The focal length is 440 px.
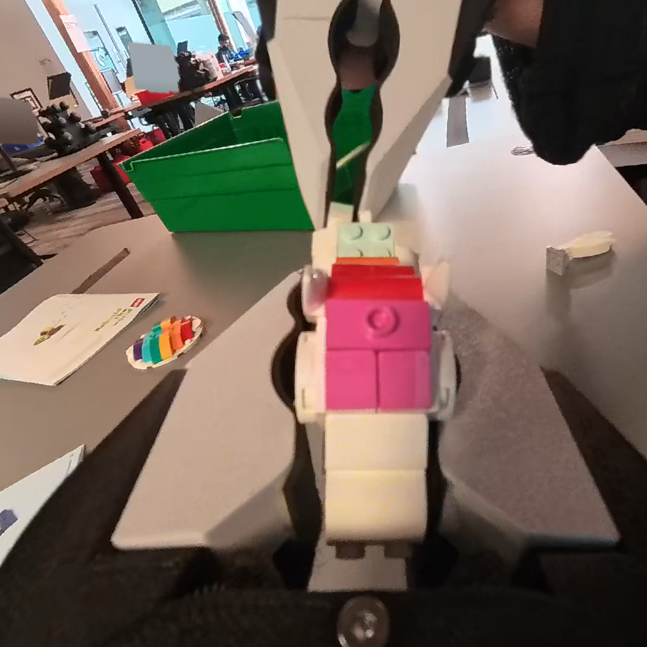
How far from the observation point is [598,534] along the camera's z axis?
0.060 meters

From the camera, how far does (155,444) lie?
0.080 meters

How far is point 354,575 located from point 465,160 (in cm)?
48.4

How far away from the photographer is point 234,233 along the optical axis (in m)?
0.559

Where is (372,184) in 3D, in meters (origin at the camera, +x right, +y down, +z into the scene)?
(0.018, -0.048, 0.153)

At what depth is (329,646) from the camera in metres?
0.049

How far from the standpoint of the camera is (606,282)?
0.874 feet

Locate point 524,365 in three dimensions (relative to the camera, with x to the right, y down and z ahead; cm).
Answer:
(4.4, 0.9, 9.2)

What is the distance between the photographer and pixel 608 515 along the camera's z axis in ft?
0.203

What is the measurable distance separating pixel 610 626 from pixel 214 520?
0.176 ft

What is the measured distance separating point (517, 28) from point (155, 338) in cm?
32.8

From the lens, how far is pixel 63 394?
37.5 cm

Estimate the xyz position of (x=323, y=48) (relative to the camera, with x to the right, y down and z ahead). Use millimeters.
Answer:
(1, -92, 150)

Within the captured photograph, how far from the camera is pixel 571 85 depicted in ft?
0.804

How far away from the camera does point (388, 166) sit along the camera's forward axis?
153 mm

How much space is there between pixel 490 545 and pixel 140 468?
0.057m

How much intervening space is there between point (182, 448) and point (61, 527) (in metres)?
0.019
